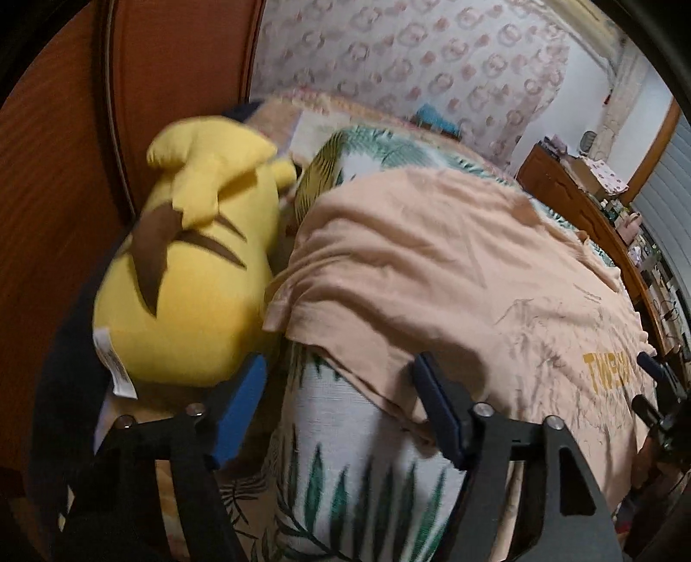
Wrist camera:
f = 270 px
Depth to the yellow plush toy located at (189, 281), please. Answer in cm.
about 19 centimeters
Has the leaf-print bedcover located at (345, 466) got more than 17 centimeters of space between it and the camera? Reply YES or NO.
NO
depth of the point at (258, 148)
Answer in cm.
about 28 centimeters
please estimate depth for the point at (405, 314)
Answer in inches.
about 5 inches
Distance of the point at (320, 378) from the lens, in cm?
about 11 centimeters
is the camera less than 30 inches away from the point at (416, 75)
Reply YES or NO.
NO
